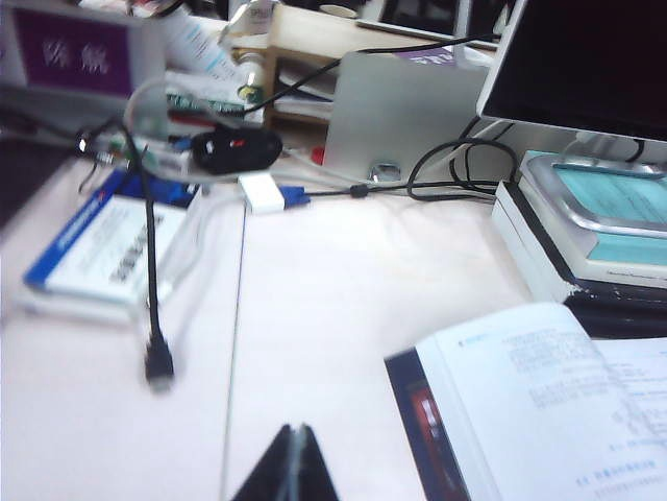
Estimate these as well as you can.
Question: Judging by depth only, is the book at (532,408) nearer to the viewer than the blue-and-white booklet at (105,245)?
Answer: Yes

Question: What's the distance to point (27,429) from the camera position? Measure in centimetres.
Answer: 33.0 cm.

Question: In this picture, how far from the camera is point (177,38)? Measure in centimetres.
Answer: Its depth is about 61.0 cm.

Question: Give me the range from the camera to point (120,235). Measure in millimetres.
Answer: 459 mm, roughly.

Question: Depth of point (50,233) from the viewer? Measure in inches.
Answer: Approximately 18.7 in.

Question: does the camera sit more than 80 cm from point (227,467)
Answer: No

